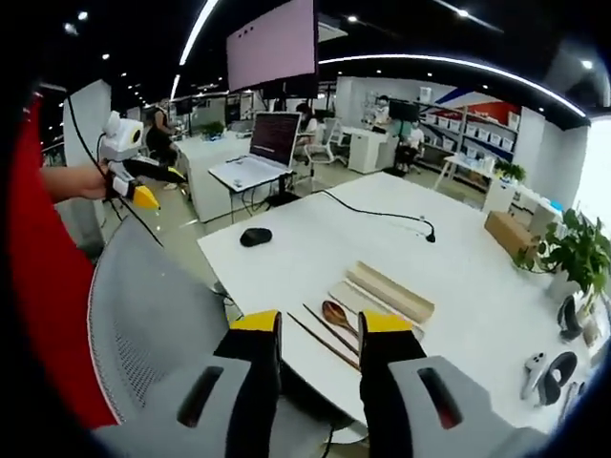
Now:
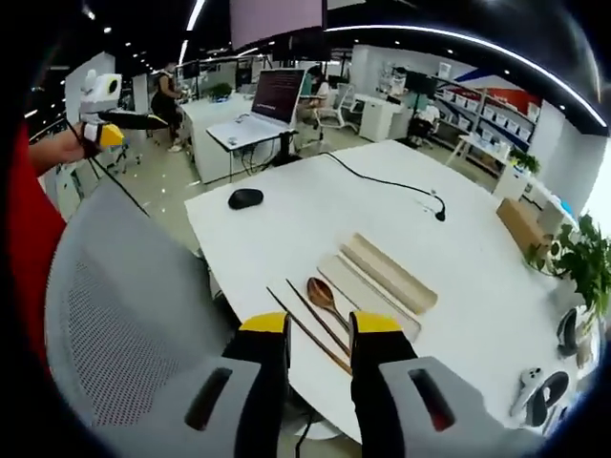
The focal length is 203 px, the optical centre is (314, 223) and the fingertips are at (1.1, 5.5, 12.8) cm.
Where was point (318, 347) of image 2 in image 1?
[336, 356]
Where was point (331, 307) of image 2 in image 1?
[345, 324]
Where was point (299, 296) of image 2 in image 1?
[315, 316]
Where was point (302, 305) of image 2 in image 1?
[318, 324]
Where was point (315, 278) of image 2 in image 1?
[328, 301]
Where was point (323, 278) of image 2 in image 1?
[334, 300]
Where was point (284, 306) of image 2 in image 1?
[303, 325]
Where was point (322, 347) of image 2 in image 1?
[339, 355]
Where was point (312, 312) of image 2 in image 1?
[329, 329]
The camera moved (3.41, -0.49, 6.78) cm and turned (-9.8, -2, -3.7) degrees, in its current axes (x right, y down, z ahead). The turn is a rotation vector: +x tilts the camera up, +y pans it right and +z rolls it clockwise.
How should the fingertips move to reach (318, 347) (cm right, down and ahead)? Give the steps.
Match in image 1: (336, 356)
Lens distortion: too large to triangulate
Depth by eye: about 27.9 cm
Right of the camera: about 0.6 cm
Down from the camera: about 19.8 cm
From the fingertips = (right, down, depth) - fingertips = (0.6, 19.8, 27.9) - (1.1, 5.5, 12.8) = (-0.5, 14.3, 15.1) cm
Between the fingers? no
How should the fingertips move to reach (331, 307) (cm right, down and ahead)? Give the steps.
Match in image 1: (345, 324)
Lens distortion: too large to triangulate
Depth by eye: about 32.9 cm
Right of the camera: about 2.9 cm
Down from the camera: about 14.6 cm
From the fingertips = (right, down, depth) - fingertips = (2.9, 14.6, 32.9) - (1.1, 5.5, 12.8) = (1.8, 9.1, 20.1) cm
Between the fingers? no
